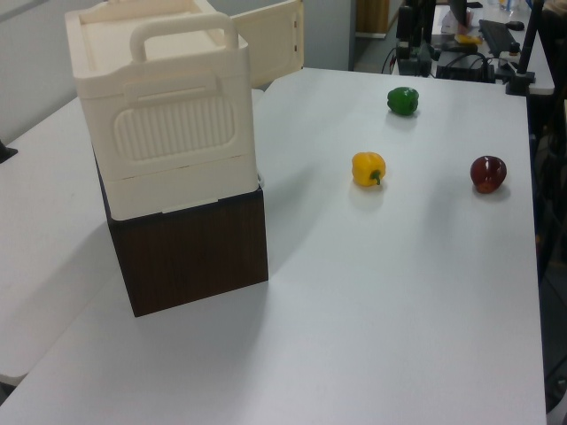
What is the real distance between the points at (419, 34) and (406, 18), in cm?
12.8
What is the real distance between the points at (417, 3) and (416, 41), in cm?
11.2
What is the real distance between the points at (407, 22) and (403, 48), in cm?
5.6
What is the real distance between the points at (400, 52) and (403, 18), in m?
0.07
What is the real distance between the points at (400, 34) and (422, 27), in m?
0.12
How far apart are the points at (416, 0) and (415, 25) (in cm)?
4.6
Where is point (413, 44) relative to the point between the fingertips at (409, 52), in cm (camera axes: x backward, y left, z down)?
-3.2, -1.5, -2.7
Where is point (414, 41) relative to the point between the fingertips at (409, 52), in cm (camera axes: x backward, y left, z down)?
-2.7, -1.6, -3.3
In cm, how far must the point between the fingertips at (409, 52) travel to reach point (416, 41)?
4.6
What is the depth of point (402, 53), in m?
1.09
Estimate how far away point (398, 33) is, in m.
1.06
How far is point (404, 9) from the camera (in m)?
1.03
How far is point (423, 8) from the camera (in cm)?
108.9
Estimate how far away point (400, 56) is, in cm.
109.6
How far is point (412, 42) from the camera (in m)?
1.17
